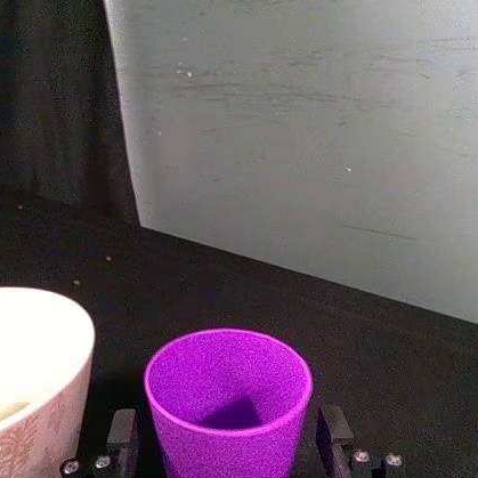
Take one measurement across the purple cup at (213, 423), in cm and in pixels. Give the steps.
Physical span ~ 5.5 cm
Endpoints: (155, 427), (303, 418)
Span in the image = sqrt((303 - 155)**2 + (427 - 418)**2) = 148 px
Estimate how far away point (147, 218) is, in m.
1.030
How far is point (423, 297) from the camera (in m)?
0.673
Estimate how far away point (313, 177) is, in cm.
72.7
